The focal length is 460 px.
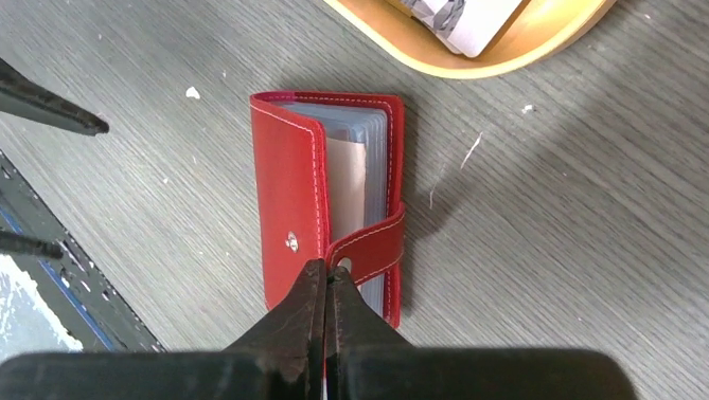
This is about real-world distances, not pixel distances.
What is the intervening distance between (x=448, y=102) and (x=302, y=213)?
0.07 m

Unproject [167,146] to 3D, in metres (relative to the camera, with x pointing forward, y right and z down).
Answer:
(0.269, -0.111, -0.032)

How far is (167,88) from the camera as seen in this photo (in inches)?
10.03

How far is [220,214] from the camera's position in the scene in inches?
10.25

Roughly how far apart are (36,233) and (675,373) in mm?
460

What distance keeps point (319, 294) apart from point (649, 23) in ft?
0.41

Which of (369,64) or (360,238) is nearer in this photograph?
(360,238)

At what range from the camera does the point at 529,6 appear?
14.6 centimetres

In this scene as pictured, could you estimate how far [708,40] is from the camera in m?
0.14

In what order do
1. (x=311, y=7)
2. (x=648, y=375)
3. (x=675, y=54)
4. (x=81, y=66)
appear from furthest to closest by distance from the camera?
(x=81, y=66) → (x=311, y=7) → (x=648, y=375) → (x=675, y=54)

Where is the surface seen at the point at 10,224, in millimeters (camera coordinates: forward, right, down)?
(413, -324, 23)

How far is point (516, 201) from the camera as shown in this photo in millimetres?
174

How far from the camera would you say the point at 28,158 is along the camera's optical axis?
14.29 inches

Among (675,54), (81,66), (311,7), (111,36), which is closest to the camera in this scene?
(675,54)

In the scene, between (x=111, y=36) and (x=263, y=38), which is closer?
(x=263, y=38)

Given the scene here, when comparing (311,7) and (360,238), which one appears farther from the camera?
(311,7)

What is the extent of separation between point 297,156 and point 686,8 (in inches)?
4.84

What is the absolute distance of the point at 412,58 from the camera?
5.30 inches

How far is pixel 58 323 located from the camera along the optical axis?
1.355ft

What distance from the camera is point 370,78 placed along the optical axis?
19.1cm

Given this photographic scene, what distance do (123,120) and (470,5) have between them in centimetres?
22.6

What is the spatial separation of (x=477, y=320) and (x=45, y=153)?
0.34 metres

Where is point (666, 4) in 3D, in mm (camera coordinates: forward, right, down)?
(138, 90, -57)
